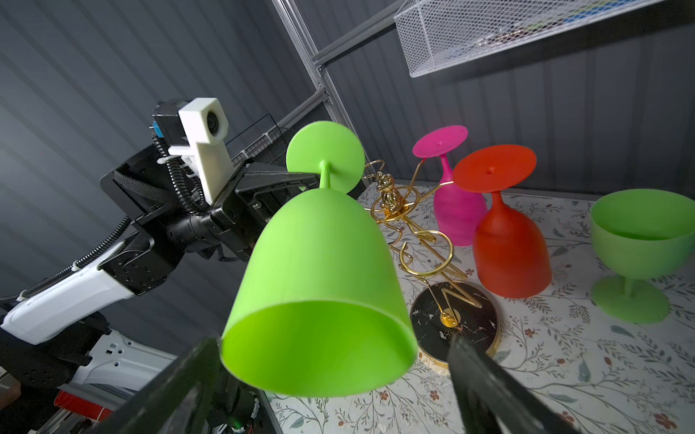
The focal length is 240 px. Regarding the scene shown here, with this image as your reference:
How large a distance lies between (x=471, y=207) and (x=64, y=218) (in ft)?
2.772

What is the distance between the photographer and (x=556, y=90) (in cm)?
45.4

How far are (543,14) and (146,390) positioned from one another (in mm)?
525

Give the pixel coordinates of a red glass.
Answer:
[508, 259]

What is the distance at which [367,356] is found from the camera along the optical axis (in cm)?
11.7

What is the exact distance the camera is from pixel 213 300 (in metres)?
0.774

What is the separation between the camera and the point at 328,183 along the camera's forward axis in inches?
7.92

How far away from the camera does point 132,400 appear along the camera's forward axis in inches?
2.42

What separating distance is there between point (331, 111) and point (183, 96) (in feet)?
1.547

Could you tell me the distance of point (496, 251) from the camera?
0.953ft

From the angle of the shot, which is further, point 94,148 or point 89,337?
point 94,148

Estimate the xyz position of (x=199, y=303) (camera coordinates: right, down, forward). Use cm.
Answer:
(-41.6, 26.8, 75.3)

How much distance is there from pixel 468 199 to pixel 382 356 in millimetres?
335

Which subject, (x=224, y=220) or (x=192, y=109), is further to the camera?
(x=224, y=220)

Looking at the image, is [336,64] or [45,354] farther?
[336,64]

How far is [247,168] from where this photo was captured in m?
0.254

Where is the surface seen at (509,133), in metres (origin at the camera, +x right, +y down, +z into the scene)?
(0.406, -0.170, 0.562)

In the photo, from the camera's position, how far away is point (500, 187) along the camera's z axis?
234 millimetres

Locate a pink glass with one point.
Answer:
[455, 210]
